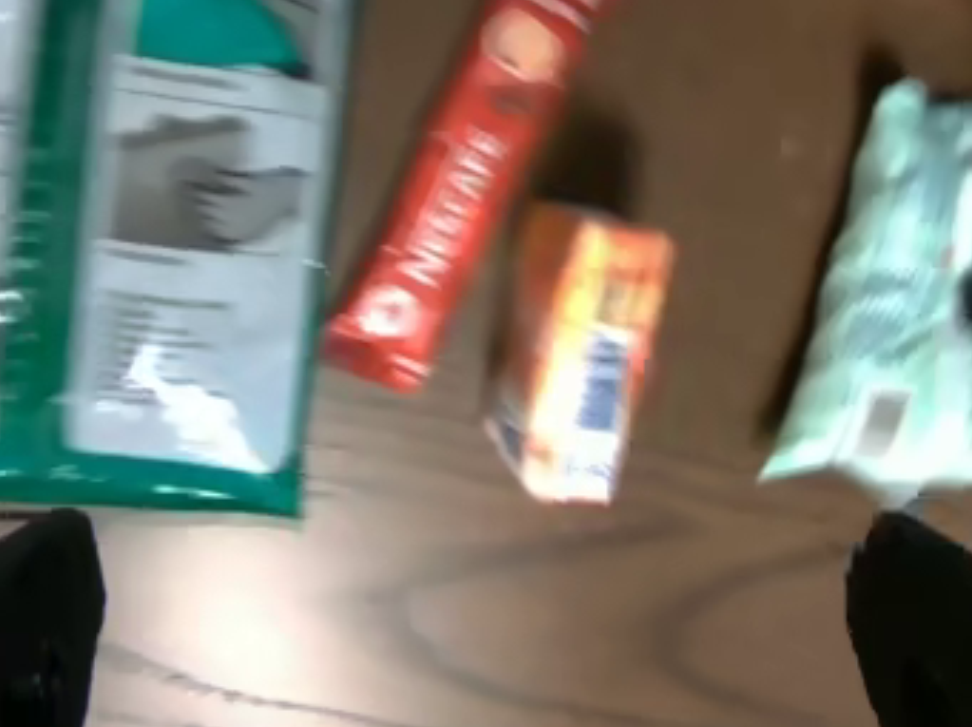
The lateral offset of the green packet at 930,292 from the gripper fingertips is 0.149 m right.
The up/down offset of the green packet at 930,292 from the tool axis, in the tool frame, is 0.075 m down.
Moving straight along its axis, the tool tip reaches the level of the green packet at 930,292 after 0.189 m.
